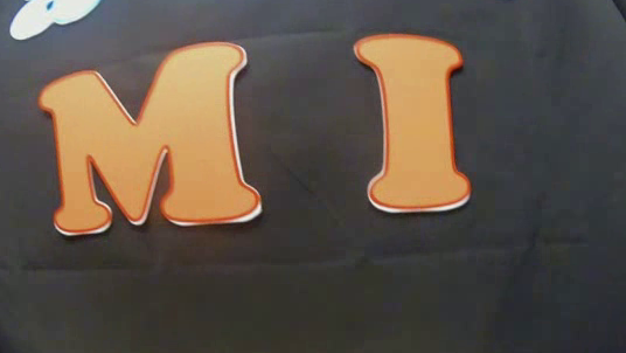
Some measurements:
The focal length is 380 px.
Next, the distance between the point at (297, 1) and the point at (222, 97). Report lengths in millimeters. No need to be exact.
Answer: 227 mm
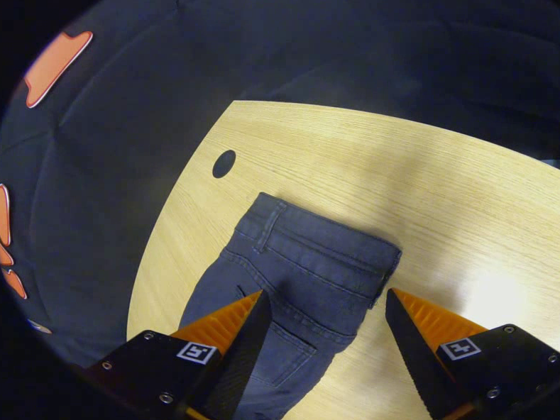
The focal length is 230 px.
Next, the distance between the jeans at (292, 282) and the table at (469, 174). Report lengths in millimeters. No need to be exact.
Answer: 203 mm
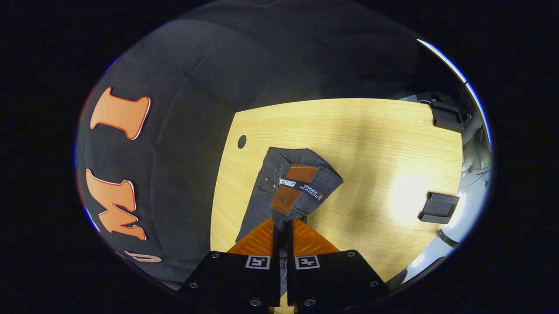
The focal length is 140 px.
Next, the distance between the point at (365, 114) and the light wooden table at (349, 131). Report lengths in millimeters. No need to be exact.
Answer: 56 mm
